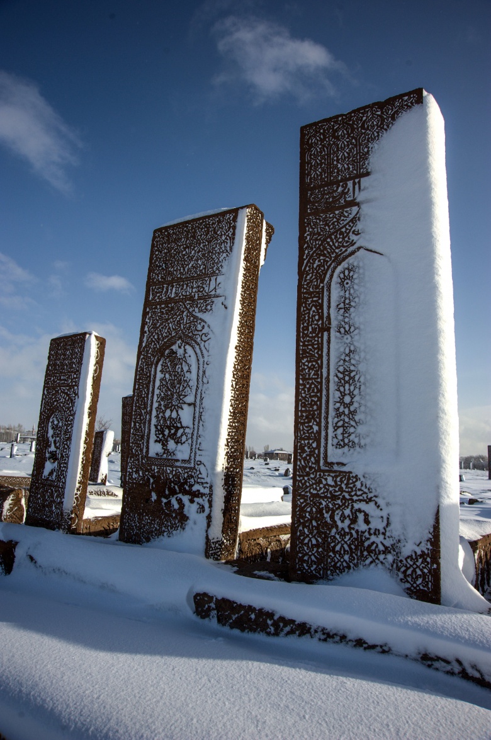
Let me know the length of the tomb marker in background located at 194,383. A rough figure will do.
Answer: Around 2.4 m, longest side.
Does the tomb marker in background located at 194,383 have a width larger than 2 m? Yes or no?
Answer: no
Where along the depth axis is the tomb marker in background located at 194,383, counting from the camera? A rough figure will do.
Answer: Depth: 4.1 m.
